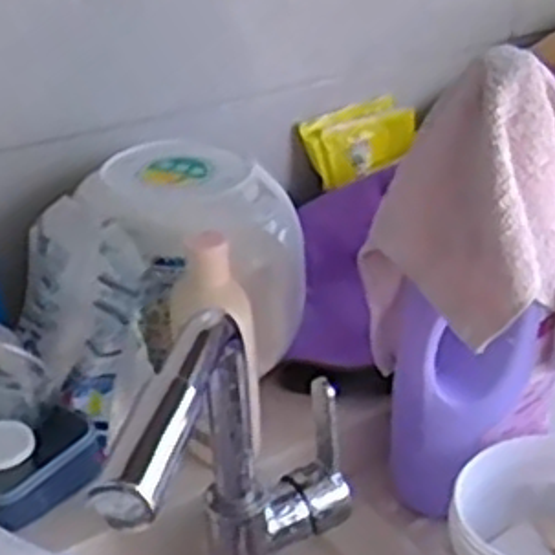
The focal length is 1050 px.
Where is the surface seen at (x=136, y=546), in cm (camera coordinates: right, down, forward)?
(-9.2, 17.8, 70.4)

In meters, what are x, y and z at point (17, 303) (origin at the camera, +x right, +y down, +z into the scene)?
(-0.184, 0.019, 0.781)

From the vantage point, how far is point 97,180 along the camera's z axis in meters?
0.753

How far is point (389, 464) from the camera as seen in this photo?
30.21 inches

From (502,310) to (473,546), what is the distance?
146mm

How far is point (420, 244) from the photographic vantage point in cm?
60.8

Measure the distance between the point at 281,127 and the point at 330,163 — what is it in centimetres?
5.2

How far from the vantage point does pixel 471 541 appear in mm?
618

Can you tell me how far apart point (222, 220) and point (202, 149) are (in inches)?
3.20

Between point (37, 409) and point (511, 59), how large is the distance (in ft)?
1.260

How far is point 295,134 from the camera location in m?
0.896

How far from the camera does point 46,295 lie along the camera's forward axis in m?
0.763

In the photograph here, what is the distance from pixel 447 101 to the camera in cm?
62.3

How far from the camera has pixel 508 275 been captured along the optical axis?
58.4 centimetres

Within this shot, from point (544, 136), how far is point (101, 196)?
0.998ft

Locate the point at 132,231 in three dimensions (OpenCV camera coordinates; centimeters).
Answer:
(-9.3, -3.0, 70.2)

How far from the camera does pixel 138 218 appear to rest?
72.9 cm
